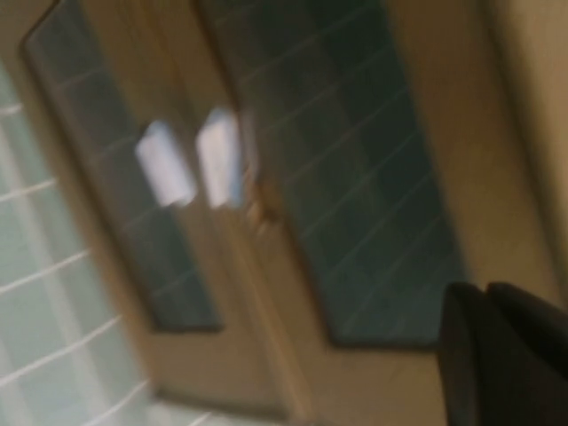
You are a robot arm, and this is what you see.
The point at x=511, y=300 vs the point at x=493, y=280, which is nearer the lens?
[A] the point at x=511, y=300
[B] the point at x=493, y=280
A
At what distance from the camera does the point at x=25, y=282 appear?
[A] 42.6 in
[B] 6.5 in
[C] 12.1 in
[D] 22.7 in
C
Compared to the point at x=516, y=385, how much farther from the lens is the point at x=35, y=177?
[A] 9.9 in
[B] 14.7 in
A
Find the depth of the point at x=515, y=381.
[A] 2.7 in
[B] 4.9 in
A
